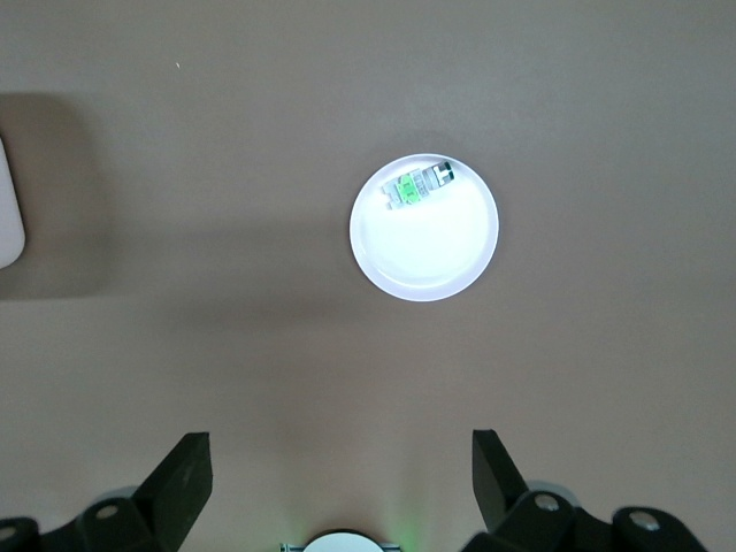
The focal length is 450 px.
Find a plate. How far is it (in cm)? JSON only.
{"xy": [426, 250], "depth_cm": 57.3}
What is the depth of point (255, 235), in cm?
57.3
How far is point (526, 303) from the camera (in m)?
0.591
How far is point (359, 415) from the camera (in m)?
0.636
